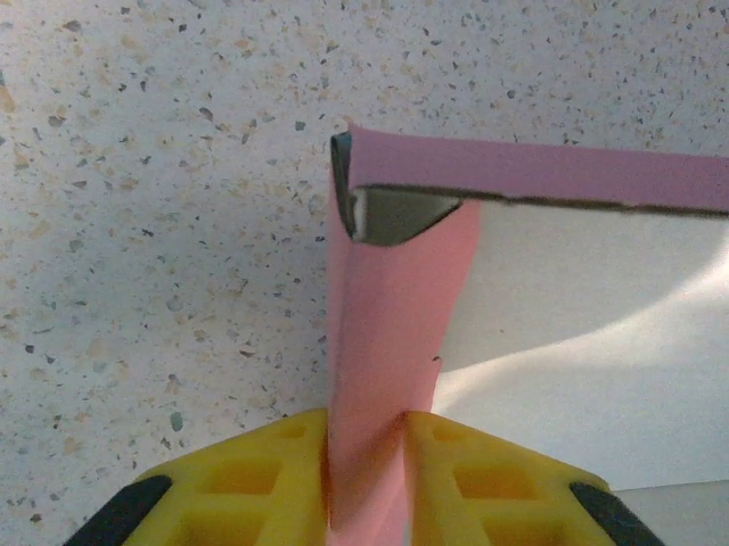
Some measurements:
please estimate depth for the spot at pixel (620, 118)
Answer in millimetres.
Somewhere near 167 mm.
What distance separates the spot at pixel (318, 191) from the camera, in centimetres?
Its depth is about 13.2 cm.
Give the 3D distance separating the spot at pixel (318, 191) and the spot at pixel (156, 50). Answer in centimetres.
Best guess: 5.6 cm.
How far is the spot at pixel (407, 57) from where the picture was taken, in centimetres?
About 13.7 cm.
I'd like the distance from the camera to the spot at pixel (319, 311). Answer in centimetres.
Estimated at 13.6 cm.
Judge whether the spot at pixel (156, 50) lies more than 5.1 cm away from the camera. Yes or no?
yes
